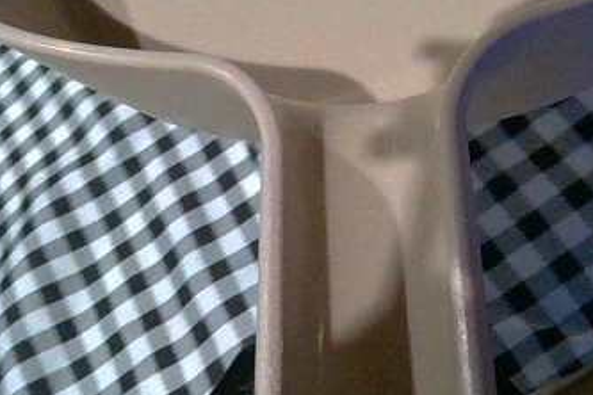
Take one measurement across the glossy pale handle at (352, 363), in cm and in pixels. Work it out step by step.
Real size ≈ 2.6 cm
Edge pixels: (259, 363), (485, 363)
Size in pixels = 485 - 259 = 226 px
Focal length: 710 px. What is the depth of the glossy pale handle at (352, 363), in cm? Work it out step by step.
Depth = focal length × real size / size in pixels = 710 × 2.6 / 226 = 8.2 cm
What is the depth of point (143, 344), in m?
0.315
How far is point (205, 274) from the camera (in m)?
0.315
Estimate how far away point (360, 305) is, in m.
0.098
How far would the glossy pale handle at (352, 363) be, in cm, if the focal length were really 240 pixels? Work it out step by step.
Depth = focal length × real size / size in pixels = 240 × 2.6 / 226 = 2.8 cm
